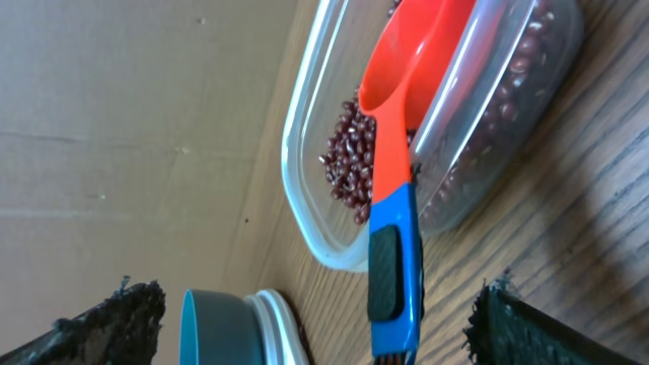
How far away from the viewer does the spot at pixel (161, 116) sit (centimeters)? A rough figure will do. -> roughly 46 centimeters
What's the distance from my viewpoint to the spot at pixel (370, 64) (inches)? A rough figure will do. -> roughly 7 inches
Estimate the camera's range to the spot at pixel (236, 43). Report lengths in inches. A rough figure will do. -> roughly 17 inches
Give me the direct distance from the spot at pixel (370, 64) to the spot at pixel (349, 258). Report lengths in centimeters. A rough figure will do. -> roughly 10 centimeters
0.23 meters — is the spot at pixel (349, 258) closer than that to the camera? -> yes
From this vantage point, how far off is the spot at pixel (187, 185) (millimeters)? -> roughly 543 millimeters
